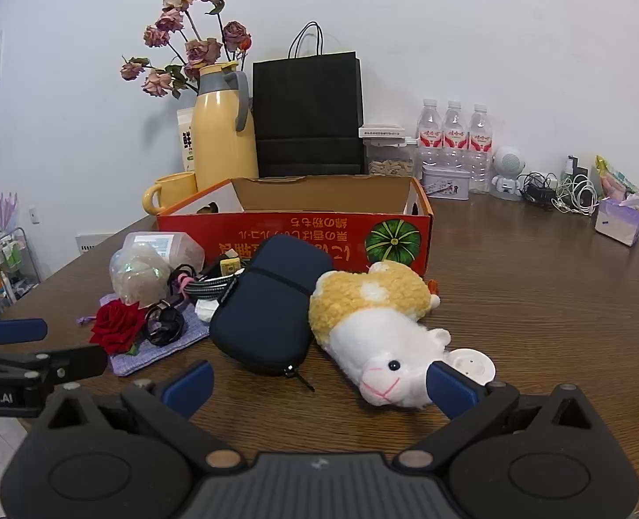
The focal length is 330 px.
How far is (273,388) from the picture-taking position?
8.39 inches

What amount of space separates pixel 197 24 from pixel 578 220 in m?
1.123

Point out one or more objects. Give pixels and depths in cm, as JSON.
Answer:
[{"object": "open red cardboard box", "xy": [328, 226], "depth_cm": 34.3}, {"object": "yellow-white plush hamster", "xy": [378, 334], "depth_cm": 19.0}, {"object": "navy zip case", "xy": [268, 311], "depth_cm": 23.6}, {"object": "red rose", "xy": [115, 325], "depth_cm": 24.0}]

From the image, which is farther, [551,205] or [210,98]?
[551,205]

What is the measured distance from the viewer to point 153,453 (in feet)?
0.161

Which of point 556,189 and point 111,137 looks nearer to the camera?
point 556,189

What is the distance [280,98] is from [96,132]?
782mm

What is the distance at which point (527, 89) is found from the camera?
2.047 ft

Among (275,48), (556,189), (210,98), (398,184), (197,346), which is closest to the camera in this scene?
(197,346)

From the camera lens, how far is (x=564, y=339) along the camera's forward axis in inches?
9.07

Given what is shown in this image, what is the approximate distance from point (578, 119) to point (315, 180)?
0.740 meters

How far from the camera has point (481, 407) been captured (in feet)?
0.230

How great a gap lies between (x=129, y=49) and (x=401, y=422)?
1.231 metres

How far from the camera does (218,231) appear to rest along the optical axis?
0.367 m

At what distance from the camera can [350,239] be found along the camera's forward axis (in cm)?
34.5

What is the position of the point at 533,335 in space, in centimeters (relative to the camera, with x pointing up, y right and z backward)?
(-6.4, 19.1, -24.1)

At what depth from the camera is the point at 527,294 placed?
1.000 feet

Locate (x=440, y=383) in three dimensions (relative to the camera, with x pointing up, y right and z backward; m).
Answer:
(-0.048, 0.047, -0.115)
